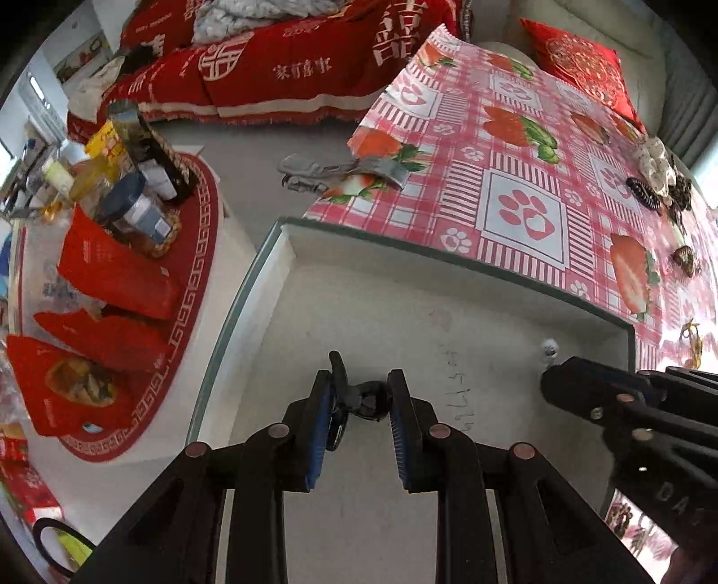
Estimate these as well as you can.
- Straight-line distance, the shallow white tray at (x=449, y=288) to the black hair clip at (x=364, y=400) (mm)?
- 68 millimetres
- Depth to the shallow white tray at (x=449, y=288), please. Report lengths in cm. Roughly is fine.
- 13 centimetres
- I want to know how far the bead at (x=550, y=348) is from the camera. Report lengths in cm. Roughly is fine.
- 13 centimetres
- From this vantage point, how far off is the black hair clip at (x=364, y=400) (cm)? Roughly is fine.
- 12 centimetres
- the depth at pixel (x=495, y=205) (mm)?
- 170 millimetres
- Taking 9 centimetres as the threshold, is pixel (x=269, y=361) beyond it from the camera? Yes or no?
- yes
